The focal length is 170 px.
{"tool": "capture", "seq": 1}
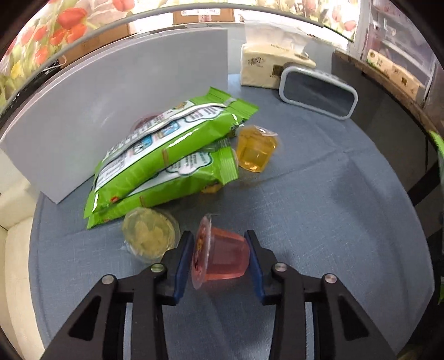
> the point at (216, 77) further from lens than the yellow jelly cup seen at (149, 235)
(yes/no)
yes
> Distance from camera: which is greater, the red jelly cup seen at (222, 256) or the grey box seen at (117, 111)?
the grey box
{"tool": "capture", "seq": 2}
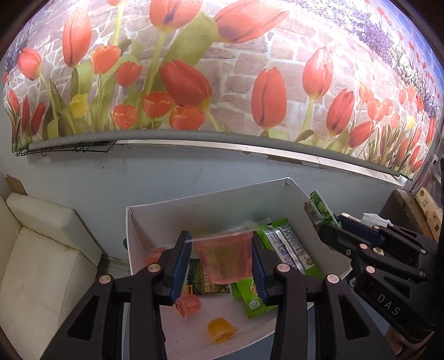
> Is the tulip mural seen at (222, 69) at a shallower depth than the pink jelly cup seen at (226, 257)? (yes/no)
no
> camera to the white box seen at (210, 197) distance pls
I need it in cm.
25.6 cm
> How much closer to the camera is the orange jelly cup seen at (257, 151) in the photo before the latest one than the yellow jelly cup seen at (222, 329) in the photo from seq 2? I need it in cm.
3.2 cm
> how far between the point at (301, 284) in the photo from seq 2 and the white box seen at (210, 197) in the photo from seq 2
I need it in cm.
20.1 cm
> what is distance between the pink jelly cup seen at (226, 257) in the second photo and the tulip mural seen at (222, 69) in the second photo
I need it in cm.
23.7 cm
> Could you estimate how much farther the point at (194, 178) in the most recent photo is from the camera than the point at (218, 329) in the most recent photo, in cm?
20.4 cm
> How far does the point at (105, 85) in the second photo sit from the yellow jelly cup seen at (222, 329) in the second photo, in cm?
40.8 cm
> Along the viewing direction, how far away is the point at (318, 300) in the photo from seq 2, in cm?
6.3 cm
